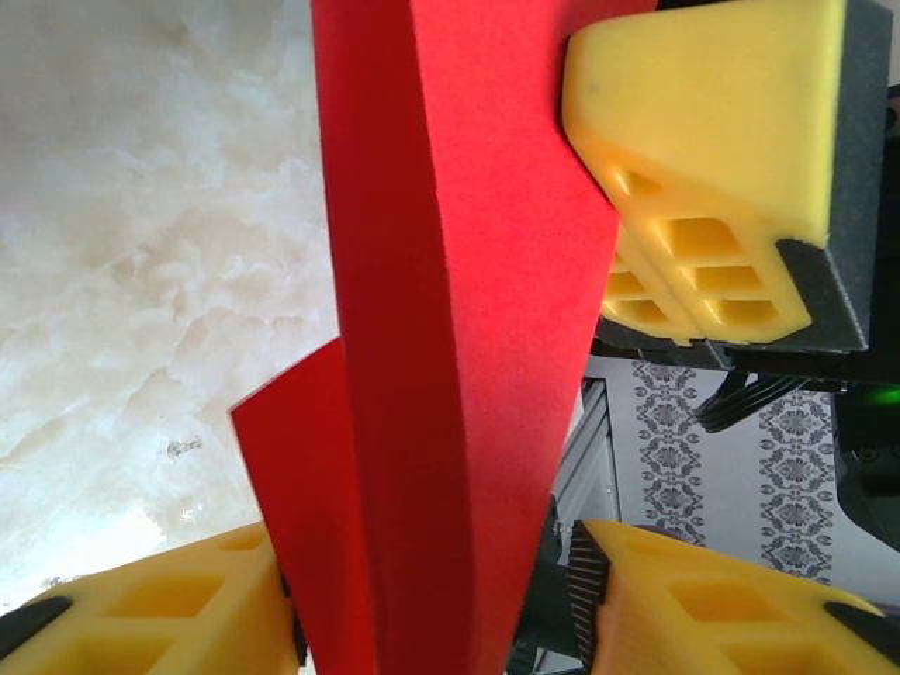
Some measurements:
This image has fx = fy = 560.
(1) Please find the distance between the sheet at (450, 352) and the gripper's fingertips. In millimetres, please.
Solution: 48
